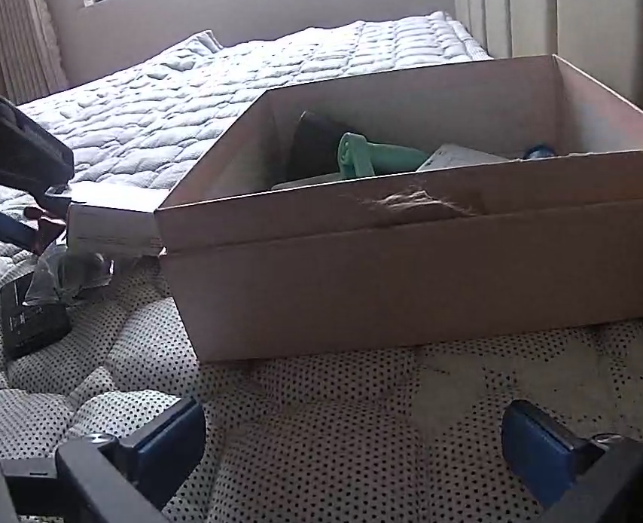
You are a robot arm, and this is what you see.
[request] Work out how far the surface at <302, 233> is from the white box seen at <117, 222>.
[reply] About 0.14 m.
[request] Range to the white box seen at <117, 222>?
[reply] About 0.29 m.
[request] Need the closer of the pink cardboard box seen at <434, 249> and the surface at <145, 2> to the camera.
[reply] The pink cardboard box seen at <434, 249>.
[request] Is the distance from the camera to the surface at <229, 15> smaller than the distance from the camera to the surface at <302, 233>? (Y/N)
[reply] N.
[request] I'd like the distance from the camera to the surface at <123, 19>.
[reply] About 2.14 m.
